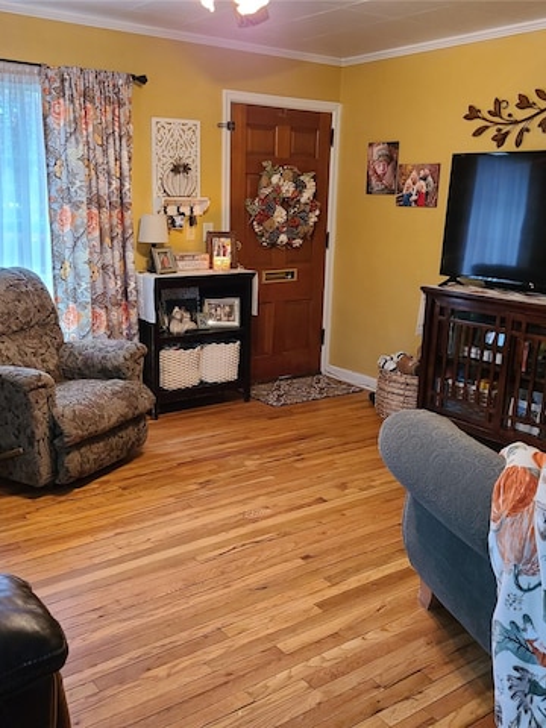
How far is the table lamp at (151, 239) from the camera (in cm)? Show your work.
Edges: (151, 213), (151, 268)
Physical size ≈ 34.4 cm
Size in pixels = 268 - 213 = 55 px
Focal length ≈ 690 px
Depth = focal length · physical size / size in pixels = 690 · 34.4 / 55 = 431.6 cm
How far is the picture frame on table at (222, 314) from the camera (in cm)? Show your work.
Edges: (199, 314), (240, 314)
Physical size ≈ 28.8 cm
Size in pixels = 240 - 199 = 41 px
Depth = focal length · physical size / size in pixels = 690 · 28.8 / 41 = 484.7 cm
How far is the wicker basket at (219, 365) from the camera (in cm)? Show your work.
Edges: (219, 343), (219, 383)
Physical size ≈ 27.6 cm
Size in pixels = 383 - 343 = 40 px
Depth = focal length · physical size / size in pixels = 690 · 27.6 / 40 = 476.1 cm
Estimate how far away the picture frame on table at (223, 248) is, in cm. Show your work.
Edges: (221, 231), (221, 269)
Physical size ≈ 26.3 cm
Size in pixels = 269 - 231 = 38 px
Depth = focal length · physical size / size in pixels = 690 · 26.3 / 38 = 477.6 cm
